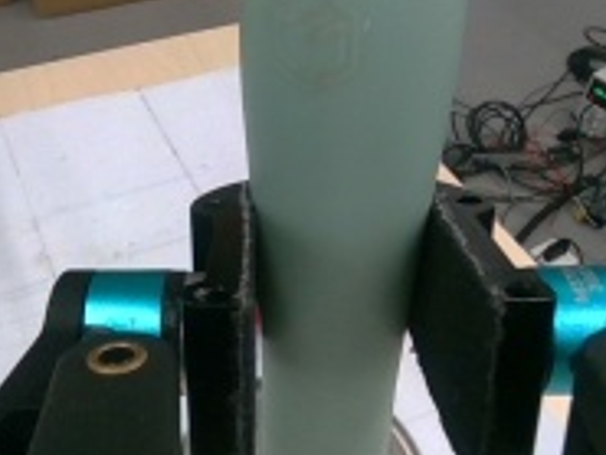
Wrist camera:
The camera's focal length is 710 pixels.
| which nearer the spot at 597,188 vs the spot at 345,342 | spot at 345,342 |
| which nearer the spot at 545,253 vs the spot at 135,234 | spot at 135,234 |
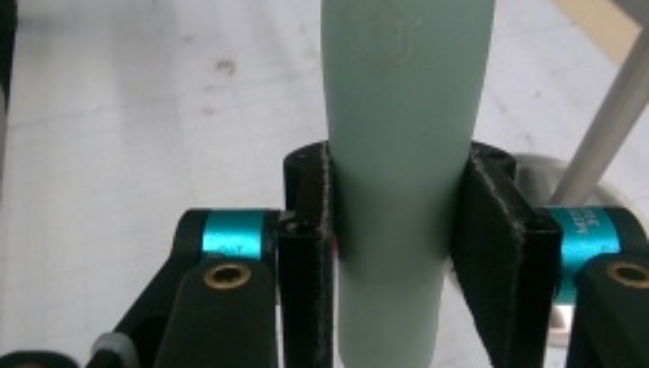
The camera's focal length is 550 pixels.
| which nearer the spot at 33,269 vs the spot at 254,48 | spot at 33,269 |
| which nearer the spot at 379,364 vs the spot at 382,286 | spot at 382,286 |
